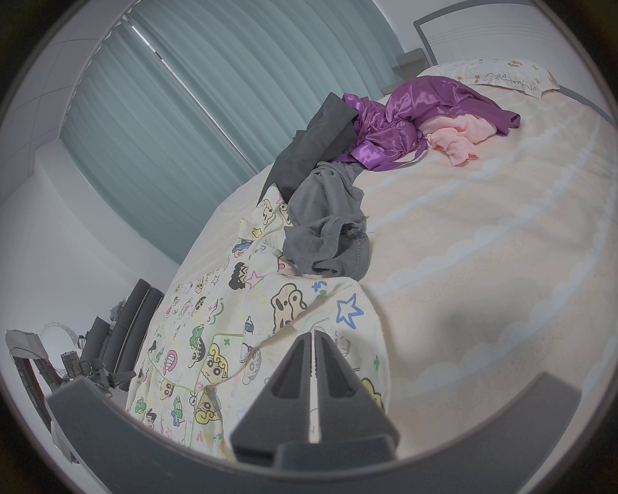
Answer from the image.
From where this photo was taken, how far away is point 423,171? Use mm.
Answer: Depth: 185 mm.
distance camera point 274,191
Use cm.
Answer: Roughly 27.2 cm from the viewpoint.
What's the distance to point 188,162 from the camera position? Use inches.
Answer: Around 46.3 in.
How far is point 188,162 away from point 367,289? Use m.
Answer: Estimated: 1.719 m.
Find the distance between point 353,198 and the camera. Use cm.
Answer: That's 21.5 cm.
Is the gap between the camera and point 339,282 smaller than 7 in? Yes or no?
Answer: yes
